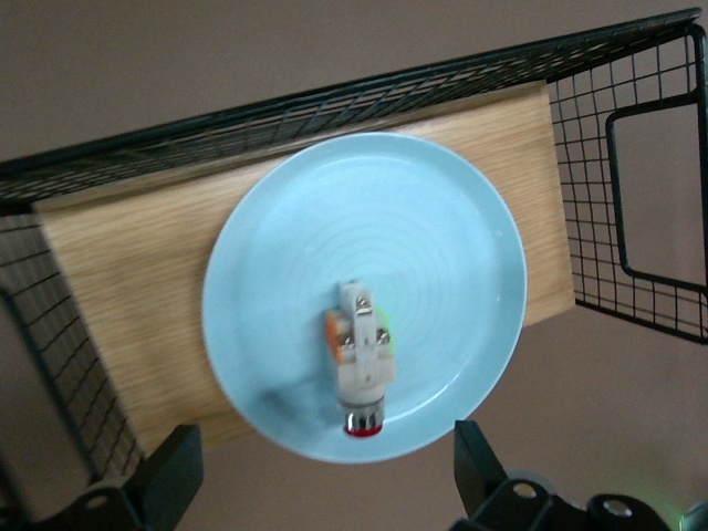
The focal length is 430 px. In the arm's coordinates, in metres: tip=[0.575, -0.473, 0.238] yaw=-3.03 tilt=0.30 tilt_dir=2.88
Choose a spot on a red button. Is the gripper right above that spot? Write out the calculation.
Red button: pixel (361, 360)
Going straight down, the gripper lands at: (296, 350)
Error right in the image ≈ 0.029 m
Error up in the image ≈ 0.005 m (measured parallel to the ground, though from here the point appears below the landing spot)
Image right, in the arm's axes = (cos(yaw), sin(yaw)) = (cos(-3.03), sin(-3.03)) = (-0.994, -0.111)
Image up, in the arm's axes = (-sin(yaw), cos(yaw)) = (0.111, -0.994)
Move = error right × image right + error up × image up = 0.029 × (-0.994, -0.111) + 0.005 × (0.111, -0.994) = (-0.028, -0.008) m
New position = tip + move = (0.575, -0.473) + (-0.028, -0.008) = (0.547, -0.481) m
Length of the move = √((-0.028)² + (-0.008)²) = 0.029 m
Lined up (within 0.02 m)? 0.029 ≥ 0.02, so no
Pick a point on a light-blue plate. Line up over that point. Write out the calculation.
Light-blue plate: pixel (365, 254)
Going straight down, the gripper lands at: (296, 350)
Error right in the image ≈ 0.043 m
Error up in the image ≈ 0.053 m
Image right, in the arm's axes = (cos(yaw), sin(yaw)) = (cos(-3.03), sin(-3.03)) = (-0.994, -0.111)
Image up, in the arm's axes = (-sin(yaw), cos(yaw)) = (0.111, -0.994)
Move = error right × image right + error up × image up = 0.043 × (-0.994, -0.111) + 0.053 × (0.111, -0.994) = (-0.037, -0.057) m
New position = tip + move = (0.575, -0.473) + (-0.037, -0.057) = (0.538, -0.530) m
Length of the move = √((-0.037)² + (-0.057)²) = 0.068 m
Lined up before moving (within 0.02 m)? 0.068 ≥ 0.02, so no
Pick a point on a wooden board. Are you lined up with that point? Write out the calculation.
Wooden board: pixel (122, 287)
Going straight down, the gripper lands at: (296, 350)
Error right in the image ≈ -0.088 m
Error up in the image ≈ 0.044 m
Image right, in the arm's axes = (cos(yaw), sin(yaw)) = (cos(-3.03), sin(-3.03)) = (-0.994, -0.111)
Image up, in the arm's axes = (-sin(yaw), cos(yaw)) = (0.111, -0.994)
Move = error right × image right + error up × image up = -0.088 × (-0.994, -0.111) + 0.044 × (0.111, -0.994) = (0.092, -0.034) m
New position = tip + move = (0.575, -0.473) + (0.092, -0.034) = (0.667, -0.507) m
Length of the move = √(0.092² + (-0.034)²) = 0.098 m
Lined up (within 0.02 m)? 0.098 ≥ 0.02, so no
